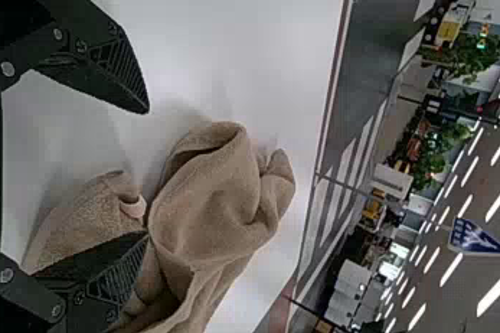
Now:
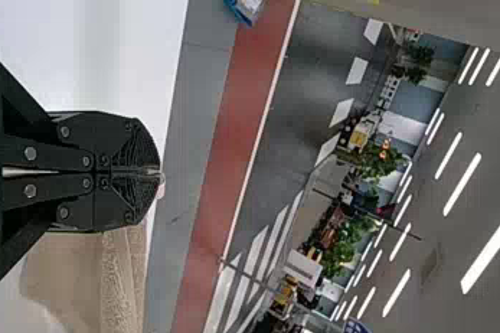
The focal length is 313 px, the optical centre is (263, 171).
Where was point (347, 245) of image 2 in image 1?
[437, 155]
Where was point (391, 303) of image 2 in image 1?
[494, 208]
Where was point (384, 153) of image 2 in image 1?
[482, 42]
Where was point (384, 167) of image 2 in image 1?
[482, 61]
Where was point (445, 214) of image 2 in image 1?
out of view
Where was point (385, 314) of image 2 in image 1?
[487, 221]
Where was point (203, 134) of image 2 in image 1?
hidden
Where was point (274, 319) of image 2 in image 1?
[364, 232]
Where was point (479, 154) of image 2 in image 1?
out of view
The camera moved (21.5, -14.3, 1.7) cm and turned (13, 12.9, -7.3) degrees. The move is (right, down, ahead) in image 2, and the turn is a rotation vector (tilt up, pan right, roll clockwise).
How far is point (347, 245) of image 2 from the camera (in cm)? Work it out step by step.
Same point in image 1: (437, 155)
Lens distortion: small
Corrected for the turn = (437, 155) rotated by (-13, -12.9, 7.3) degrees = (352, 241)
Shift in x = 352 - 347 = 5 px, too small to triangulate
Estimated depth: about 1167.9 cm
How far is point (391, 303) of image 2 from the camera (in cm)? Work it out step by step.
Same point in image 1: (494, 208)
Lens distortion: small
Corrected for the turn = (494, 208) rotated by (-13, -12.9, 7.3) degrees = (399, 297)
Shift in x = 399 - 391 = 8 px, too small to triangulate
Estimated depth: about 674.8 cm
